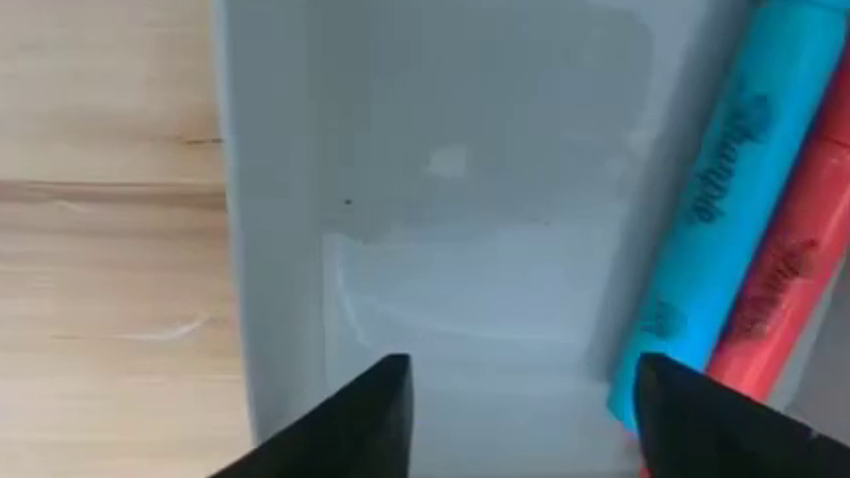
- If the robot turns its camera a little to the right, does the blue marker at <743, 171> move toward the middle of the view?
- Yes.
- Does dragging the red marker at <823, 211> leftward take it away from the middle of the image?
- No.
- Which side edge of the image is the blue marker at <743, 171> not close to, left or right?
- Left.
